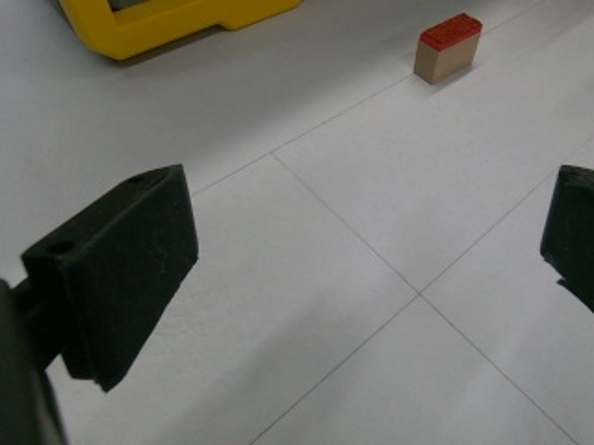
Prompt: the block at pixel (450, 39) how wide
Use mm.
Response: Approx. 39 millimeters.

